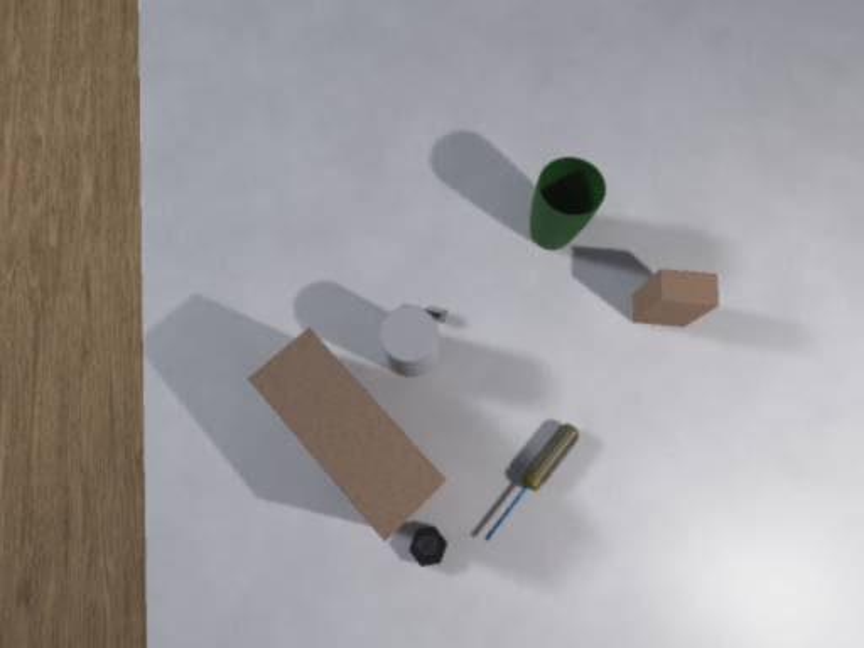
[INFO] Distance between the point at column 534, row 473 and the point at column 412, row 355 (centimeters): 13
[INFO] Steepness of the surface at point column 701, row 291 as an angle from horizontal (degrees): 0
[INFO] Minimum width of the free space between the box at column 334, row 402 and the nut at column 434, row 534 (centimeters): 1
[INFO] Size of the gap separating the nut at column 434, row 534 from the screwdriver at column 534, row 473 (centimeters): 3
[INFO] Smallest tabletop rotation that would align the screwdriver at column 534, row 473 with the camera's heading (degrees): 40
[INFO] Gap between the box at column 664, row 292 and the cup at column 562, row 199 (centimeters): 7
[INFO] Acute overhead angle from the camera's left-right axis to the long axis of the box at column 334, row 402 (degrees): 47
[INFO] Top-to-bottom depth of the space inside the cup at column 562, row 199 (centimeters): 7
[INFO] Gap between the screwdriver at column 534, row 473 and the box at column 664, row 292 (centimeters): 11
